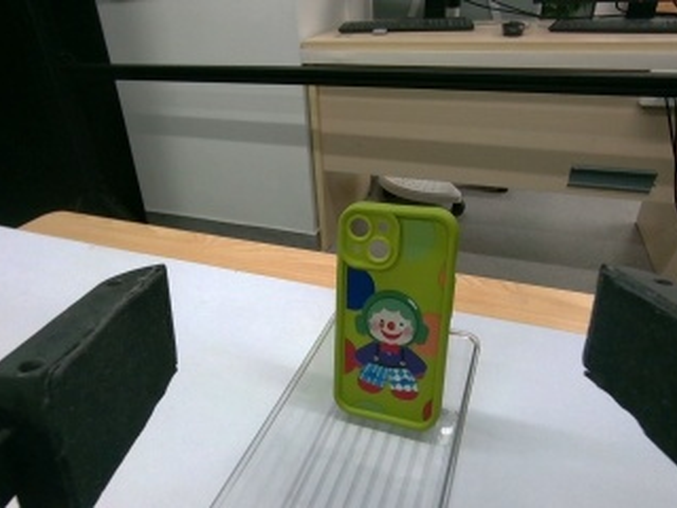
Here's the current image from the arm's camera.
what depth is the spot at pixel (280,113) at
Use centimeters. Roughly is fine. 154
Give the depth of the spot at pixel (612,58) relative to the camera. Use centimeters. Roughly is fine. 112
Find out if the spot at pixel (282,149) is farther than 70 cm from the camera Yes.
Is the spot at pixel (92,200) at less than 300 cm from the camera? Yes.
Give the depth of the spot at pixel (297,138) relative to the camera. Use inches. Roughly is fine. 62
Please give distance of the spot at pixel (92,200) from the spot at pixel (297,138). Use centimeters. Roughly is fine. 75
